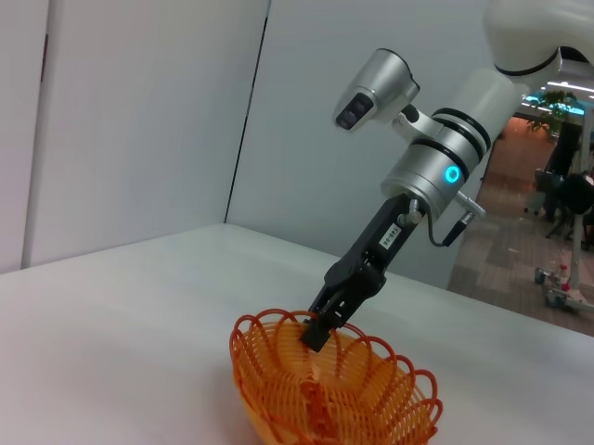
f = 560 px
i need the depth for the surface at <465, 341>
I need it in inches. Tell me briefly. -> Relative to the camera, the surface at <465, 341> sits at a depth of 24.0 inches.
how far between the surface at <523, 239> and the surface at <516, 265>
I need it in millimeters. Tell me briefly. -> The surface at <523, 239> and the surface at <516, 265> are 450 millimeters apart.
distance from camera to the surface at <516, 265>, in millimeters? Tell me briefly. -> The estimated depth of the surface at <516, 265> from the camera is 2976 millimeters.
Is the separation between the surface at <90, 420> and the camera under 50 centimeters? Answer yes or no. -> yes
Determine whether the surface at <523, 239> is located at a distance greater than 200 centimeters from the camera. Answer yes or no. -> yes
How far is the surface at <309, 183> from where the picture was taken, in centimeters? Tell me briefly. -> The camera is separated from the surface at <309, 183> by 85.7 centimeters.
